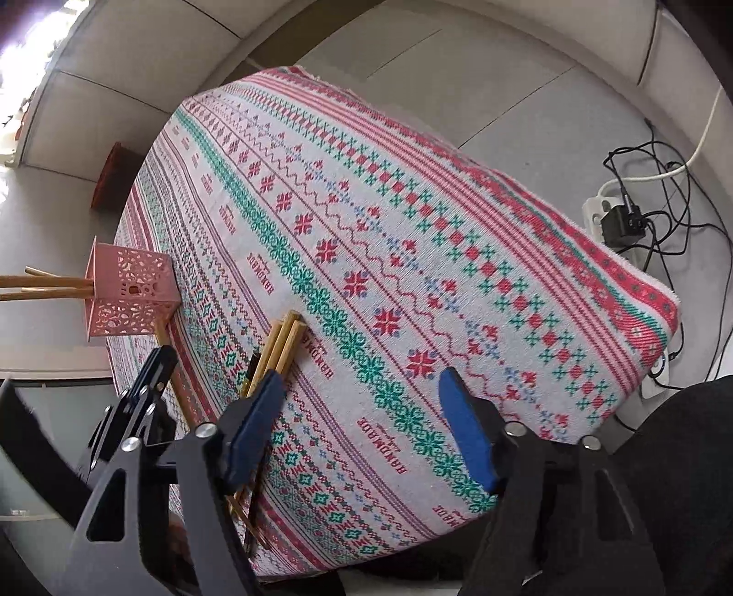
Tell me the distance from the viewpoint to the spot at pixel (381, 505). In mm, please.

141 millimetres

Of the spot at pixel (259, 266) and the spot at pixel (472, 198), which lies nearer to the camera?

The spot at pixel (472, 198)

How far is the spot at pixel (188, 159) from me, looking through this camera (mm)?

281 millimetres

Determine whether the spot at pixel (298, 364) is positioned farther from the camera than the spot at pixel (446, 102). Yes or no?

No

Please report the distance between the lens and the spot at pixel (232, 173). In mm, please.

222 millimetres

